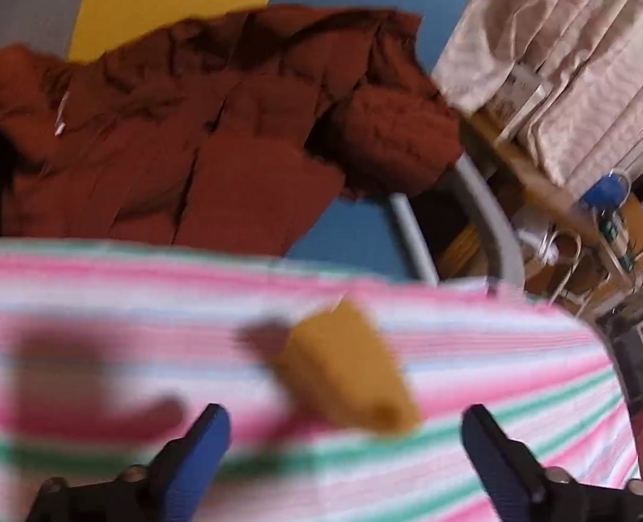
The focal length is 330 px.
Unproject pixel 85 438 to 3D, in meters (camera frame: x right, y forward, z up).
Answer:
(-0.118, 0.109, -0.078)

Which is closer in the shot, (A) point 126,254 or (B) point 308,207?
(A) point 126,254

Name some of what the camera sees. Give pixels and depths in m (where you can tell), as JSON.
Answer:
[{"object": "striped bed", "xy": [405, 501], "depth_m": 0.146}, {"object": "curtain", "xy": [564, 51]}, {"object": "chair", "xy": [352, 242], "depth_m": 0.559}, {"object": "brown coat", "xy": [193, 131], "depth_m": 0.492}]

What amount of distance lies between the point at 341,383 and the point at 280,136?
454mm

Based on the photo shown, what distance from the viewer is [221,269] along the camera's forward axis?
0.667 ft

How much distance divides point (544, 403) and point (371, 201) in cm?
50.5

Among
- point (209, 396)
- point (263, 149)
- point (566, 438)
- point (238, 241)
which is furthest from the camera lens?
point (263, 149)

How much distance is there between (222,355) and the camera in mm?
166

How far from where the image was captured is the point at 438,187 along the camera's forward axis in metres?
0.55

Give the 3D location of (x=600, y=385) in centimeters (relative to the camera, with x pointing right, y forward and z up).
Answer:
(39.2, 30.5, -15.6)

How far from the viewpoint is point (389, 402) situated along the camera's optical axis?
0.13 meters

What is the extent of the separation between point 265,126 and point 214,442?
0.50 meters

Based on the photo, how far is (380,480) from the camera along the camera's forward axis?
0.494ft

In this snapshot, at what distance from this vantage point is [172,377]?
0.15m

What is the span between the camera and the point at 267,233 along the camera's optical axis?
0.39 meters

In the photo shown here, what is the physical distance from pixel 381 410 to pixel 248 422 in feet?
0.23

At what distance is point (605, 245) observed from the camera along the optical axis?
3.399 feet

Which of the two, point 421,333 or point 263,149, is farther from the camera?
point 263,149
